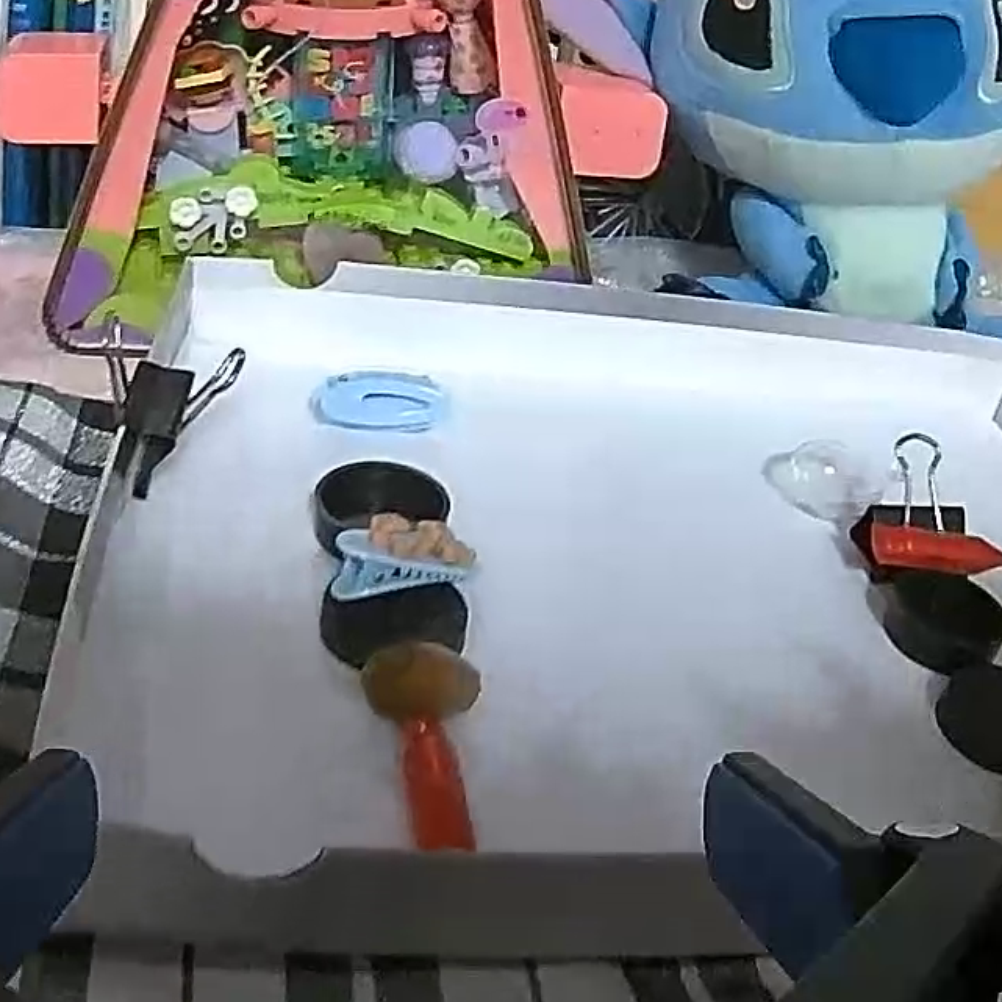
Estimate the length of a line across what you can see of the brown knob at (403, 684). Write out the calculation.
True span ≈ 2.5 cm
Edges: (361, 684), (480, 684)
Apparent span = 480 − 361 = 119 px
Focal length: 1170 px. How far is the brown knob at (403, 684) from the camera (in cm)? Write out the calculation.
Distance = focal length × true span ÷ apparent span = 1170 × 2.5 ÷ 119 = 24.6 cm
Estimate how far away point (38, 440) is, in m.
0.312
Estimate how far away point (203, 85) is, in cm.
35.4
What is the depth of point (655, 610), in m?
0.285
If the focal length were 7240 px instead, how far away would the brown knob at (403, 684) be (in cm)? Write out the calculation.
Distance = focal length × true span ÷ apparent span = 7240 × 2.5 ÷ 119 = 152.1 cm
